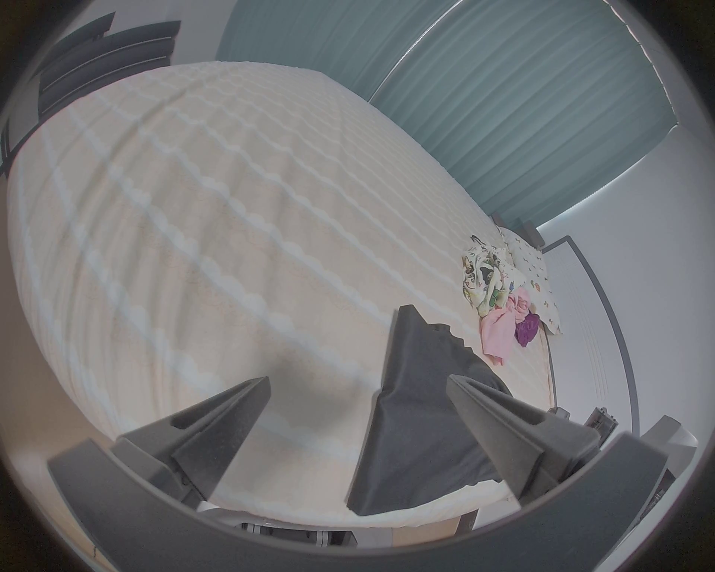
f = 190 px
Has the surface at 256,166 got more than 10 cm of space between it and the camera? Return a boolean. true
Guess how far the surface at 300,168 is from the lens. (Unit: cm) The camera is 27.4 cm from the surface at 300,168.
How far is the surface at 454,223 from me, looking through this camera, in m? 0.573 m, roughly.
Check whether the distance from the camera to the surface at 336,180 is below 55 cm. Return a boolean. true
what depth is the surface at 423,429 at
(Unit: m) The camera is 0.175 m from the surface at 423,429.
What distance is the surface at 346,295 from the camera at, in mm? I'd estimate 224 mm.
